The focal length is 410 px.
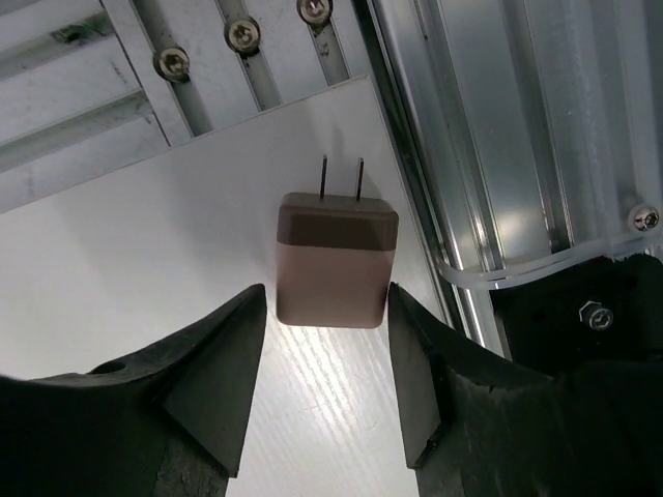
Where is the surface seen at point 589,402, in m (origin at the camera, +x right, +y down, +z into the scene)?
(0.021, 0.013, 0.034)

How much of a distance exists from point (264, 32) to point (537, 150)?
0.372ft

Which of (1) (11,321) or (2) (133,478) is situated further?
(1) (11,321)

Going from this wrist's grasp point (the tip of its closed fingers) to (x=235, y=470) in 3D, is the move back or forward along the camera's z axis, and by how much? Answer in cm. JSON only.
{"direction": "back", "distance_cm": 3.9}

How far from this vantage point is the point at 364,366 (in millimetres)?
182

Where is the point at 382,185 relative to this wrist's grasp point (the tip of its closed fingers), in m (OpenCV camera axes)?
(0.022, -0.042, 0.010)

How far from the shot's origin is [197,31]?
0.15m

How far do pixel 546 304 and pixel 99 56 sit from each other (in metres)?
0.20

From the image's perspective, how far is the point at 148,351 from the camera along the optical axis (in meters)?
0.09

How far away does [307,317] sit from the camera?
0.490ft

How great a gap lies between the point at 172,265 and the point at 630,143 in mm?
187

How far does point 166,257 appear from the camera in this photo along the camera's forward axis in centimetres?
16.1

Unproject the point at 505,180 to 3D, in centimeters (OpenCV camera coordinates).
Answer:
(6.5, -2.6, 16.0)

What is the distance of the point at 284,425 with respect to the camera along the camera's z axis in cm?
18.8

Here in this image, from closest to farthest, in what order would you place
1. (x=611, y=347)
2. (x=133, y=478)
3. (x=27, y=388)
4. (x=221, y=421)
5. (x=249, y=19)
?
(x=27, y=388)
(x=133, y=478)
(x=221, y=421)
(x=249, y=19)
(x=611, y=347)

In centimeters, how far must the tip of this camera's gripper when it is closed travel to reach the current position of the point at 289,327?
3.4

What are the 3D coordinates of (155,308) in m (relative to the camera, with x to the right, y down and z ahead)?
(-0.076, 0.025, 0.167)

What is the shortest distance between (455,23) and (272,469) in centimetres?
20.7

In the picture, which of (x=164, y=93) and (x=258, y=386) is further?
(x=258, y=386)

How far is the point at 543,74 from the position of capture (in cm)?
14.9

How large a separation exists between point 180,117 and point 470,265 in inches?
5.08

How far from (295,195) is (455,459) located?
0.11 metres

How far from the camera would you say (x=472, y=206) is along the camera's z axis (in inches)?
6.36

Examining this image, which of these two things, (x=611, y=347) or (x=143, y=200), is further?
(x=611, y=347)

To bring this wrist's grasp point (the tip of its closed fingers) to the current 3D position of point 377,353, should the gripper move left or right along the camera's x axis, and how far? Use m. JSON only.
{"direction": "right", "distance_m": 0.022}

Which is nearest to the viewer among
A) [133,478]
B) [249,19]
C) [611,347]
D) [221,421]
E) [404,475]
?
[133,478]

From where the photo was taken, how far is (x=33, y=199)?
0.499ft
